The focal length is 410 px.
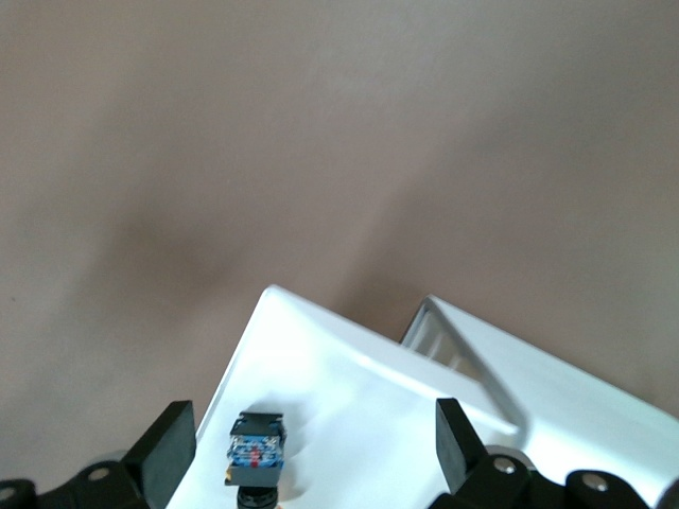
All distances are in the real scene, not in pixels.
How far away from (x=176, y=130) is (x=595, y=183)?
0.489 m

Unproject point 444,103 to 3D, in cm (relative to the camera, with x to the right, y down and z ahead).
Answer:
(11.5, -17.2, 46.0)

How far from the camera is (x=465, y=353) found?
331 mm

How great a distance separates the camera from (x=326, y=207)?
0.481 metres

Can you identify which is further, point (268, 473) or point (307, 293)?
point (307, 293)

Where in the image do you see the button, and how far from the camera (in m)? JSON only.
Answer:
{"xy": [256, 451], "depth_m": 0.273}

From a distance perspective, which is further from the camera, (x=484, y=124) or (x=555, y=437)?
(x=484, y=124)

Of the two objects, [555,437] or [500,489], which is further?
[555,437]

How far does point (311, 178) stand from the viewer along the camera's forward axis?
0.475 metres

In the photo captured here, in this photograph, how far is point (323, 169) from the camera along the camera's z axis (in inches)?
18.61

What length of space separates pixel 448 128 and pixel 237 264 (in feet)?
0.958

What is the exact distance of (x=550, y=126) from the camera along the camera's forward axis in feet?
1.529

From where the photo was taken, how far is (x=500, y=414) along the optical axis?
24.5 cm

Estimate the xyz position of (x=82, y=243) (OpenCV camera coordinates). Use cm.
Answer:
(-31.1, -1.5, 48.6)

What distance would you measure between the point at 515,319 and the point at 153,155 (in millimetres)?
475

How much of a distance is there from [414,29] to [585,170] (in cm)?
25.4

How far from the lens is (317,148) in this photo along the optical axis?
0.468 metres

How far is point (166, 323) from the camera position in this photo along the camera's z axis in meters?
0.505
